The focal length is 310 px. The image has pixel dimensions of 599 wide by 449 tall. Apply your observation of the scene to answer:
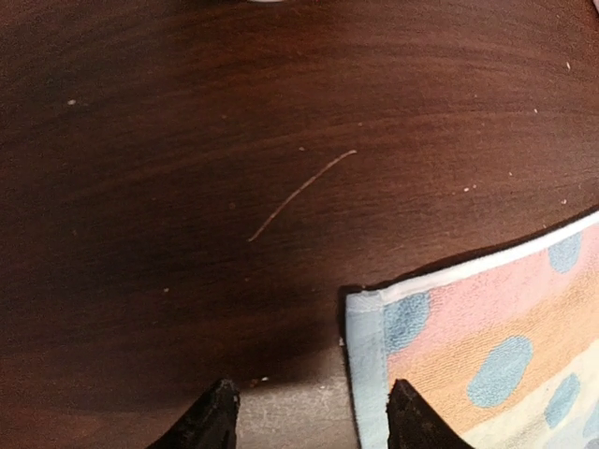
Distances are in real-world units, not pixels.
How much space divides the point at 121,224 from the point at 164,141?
0.036 meters

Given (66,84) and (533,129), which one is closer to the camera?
(66,84)

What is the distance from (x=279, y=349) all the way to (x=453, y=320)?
8.0 centimetres

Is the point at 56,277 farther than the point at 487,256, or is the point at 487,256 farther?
the point at 487,256

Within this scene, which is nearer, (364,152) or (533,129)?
(364,152)

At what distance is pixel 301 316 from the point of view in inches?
4.68

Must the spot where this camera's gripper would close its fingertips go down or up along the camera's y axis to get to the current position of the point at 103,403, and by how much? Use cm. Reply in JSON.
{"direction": "down", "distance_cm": 2.0}

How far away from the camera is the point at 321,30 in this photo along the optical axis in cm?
12.1

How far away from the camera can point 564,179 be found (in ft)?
0.490

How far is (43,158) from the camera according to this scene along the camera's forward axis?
9.8 centimetres

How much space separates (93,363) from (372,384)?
0.390 feet

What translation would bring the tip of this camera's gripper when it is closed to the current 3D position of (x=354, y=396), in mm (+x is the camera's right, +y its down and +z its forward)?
(19, 17, 29)

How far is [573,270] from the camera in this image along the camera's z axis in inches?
5.92

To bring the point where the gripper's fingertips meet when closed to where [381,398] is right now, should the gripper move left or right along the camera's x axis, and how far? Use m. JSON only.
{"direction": "right", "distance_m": 0.032}

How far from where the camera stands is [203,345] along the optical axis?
4.40 inches

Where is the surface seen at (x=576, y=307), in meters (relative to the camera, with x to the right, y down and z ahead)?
(0.178, 0.048, 0.152)

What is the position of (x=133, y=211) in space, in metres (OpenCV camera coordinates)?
(-0.066, -0.008, 0.107)

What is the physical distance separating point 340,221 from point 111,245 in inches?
3.54

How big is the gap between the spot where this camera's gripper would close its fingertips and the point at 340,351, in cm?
3.2

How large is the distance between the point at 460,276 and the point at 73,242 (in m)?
0.166

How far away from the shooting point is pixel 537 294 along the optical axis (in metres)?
0.143

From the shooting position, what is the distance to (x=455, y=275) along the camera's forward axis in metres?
0.131

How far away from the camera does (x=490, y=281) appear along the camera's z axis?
135 millimetres

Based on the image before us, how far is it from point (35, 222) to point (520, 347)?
24.8 cm

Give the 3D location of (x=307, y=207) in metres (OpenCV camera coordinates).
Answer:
(0.000, -0.010, 0.119)
